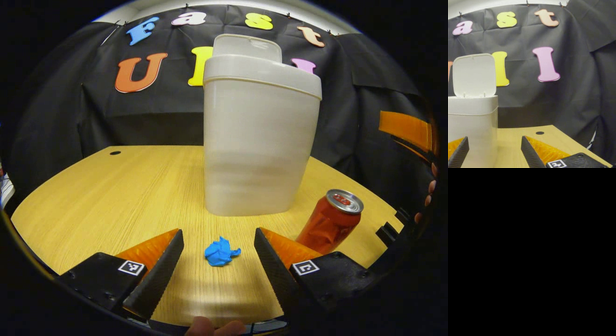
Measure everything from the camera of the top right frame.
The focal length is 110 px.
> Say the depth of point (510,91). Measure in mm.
approximately 756 mm
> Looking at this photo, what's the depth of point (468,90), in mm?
approximately 385 mm
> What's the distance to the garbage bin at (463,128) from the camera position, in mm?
approximately 208 mm
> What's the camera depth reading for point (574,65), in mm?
approximately 800 mm
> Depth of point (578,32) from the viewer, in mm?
approximately 831 mm
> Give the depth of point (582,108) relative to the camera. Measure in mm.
approximately 778 mm
